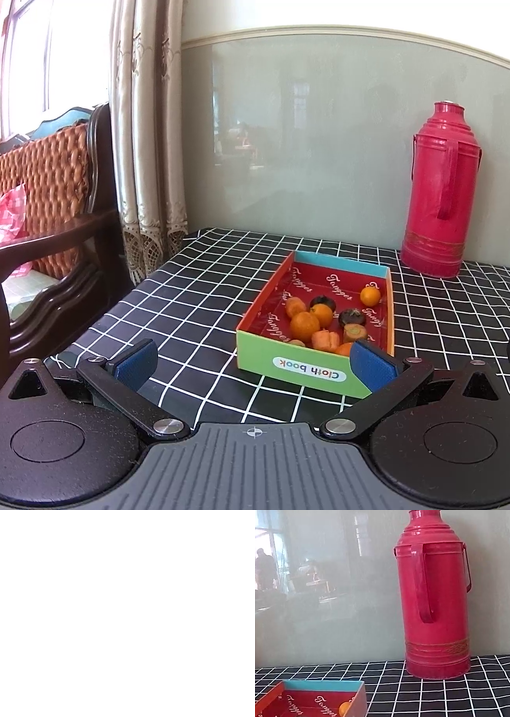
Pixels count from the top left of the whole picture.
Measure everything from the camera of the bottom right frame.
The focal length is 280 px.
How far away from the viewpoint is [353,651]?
73.0 cm

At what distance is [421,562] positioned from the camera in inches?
19.38

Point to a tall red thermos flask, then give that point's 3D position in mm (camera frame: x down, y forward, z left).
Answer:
[435, 594], at (-37, 527, -99)

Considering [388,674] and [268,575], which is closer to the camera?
[388,674]

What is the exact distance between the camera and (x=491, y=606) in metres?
0.659

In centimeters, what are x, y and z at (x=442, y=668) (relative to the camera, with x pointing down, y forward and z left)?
(10.9, 55.6, -12.4)

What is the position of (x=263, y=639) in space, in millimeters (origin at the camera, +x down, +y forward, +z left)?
(64, 765, 344)

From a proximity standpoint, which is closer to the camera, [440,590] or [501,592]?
[440,590]

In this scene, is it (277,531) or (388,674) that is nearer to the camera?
(388,674)

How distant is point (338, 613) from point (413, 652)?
24.0cm

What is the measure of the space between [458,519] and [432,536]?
16.8cm

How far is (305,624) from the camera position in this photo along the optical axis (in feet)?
2.422

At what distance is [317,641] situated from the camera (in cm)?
74.1

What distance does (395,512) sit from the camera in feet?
2.161

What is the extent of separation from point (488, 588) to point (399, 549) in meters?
0.251

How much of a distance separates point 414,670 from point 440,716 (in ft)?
0.571

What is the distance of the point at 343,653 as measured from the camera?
2.412ft

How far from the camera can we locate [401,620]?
699 millimetres
